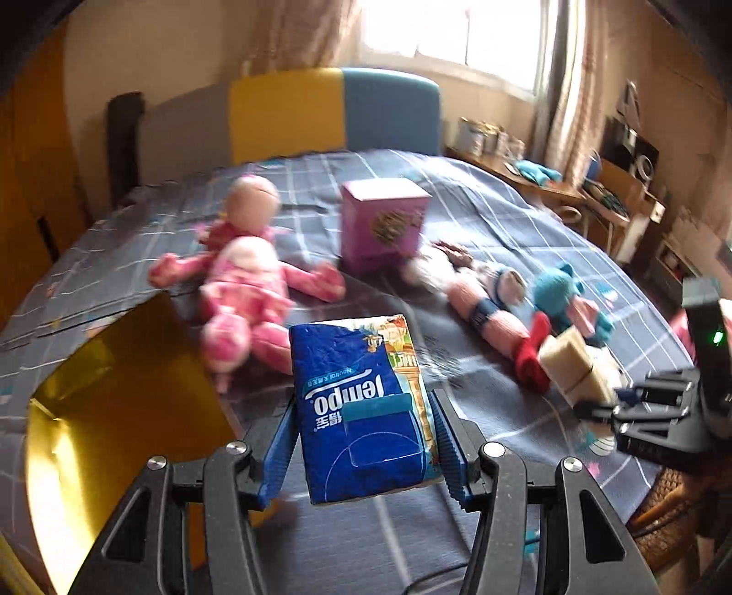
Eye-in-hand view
| measured distance the headboard at pixel (293, 112) to the blue tissue pack at pixel (364, 414) | 96.0 cm |
| the blue tissue pack width estimate | 4.9 cm |
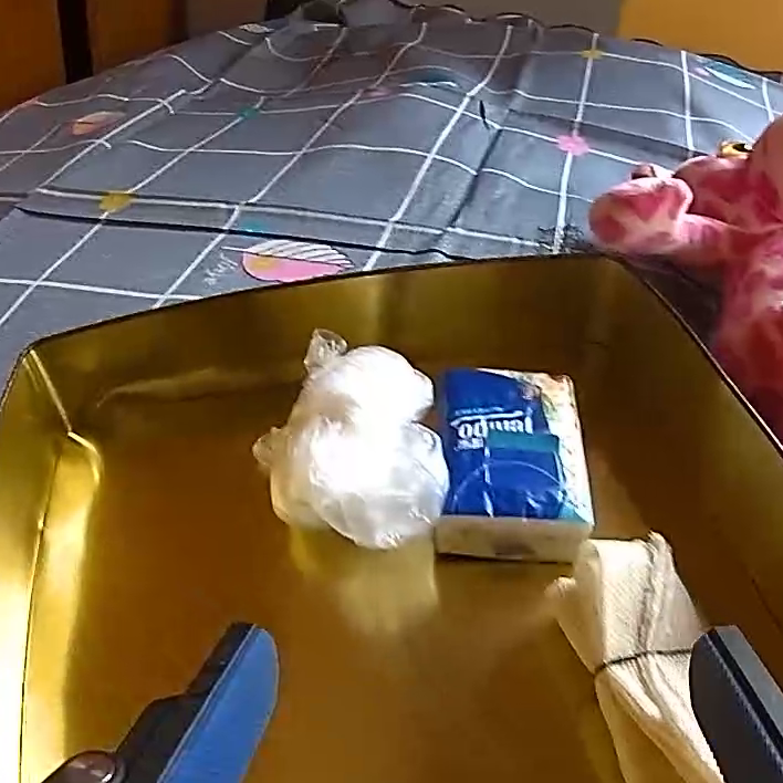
| measured distance the cream cloth at pixel (625, 607) to the blue tissue pack at pixel (508, 428) | 8.0 cm |
